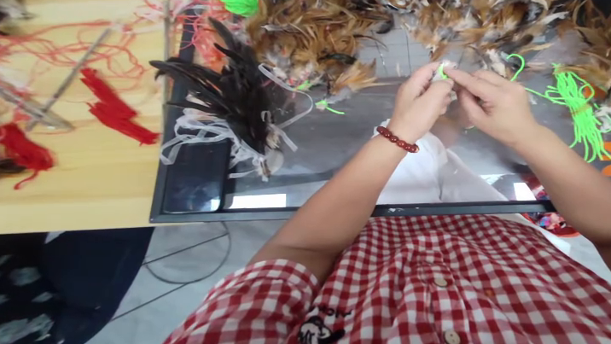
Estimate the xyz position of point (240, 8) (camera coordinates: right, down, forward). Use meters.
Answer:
(-0.096, -0.310, 0.398)

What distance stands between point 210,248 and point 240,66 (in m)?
1.298

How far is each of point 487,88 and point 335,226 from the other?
0.819 ft

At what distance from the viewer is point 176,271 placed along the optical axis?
161.4 centimetres

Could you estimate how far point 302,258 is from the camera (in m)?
0.328

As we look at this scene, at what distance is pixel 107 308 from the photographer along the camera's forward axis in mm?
936

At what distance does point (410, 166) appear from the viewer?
46.4 centimetres

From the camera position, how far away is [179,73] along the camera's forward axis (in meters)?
0.397

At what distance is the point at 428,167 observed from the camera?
18.93 inches

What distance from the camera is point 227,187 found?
1.467 ft

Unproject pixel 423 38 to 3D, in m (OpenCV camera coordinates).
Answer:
(0.156, -0.252, 0.323)

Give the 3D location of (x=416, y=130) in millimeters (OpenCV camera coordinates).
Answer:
(111, -54, 261)

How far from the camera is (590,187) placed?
20.8cm

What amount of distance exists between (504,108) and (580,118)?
6.22 inches

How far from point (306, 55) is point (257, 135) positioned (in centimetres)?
15.0

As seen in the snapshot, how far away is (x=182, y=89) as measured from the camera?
0.452 metres

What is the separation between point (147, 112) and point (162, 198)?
175 mm
